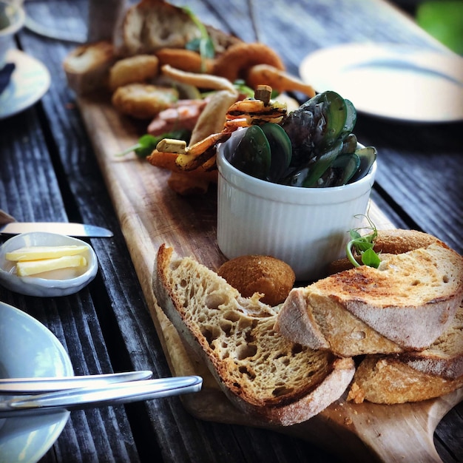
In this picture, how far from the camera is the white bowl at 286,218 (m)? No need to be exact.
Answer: Looking through the camera, the white bowl at 286,218 is about 0.58 m away.
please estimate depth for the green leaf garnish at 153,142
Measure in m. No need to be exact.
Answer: The green leaf garnish at 153,142 appears at a camera distance of 0.73 m.
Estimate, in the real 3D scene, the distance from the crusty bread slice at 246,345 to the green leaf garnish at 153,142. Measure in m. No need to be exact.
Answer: The 3D distance between the crusty bread slice at 246,345 and the green leaf garnish at 153,142 comes to 0.26 m.
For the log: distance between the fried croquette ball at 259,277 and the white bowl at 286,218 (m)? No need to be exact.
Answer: Measured in 3D, the distance from the fried croquette ball at 259,277 to the white bowl at 286,218 is 0.05 m.
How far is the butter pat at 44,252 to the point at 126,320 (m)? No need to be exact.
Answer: In the real scene, the butter pat at 44,252 and the point at 126,320 are separated by 0.07 m, point to point.
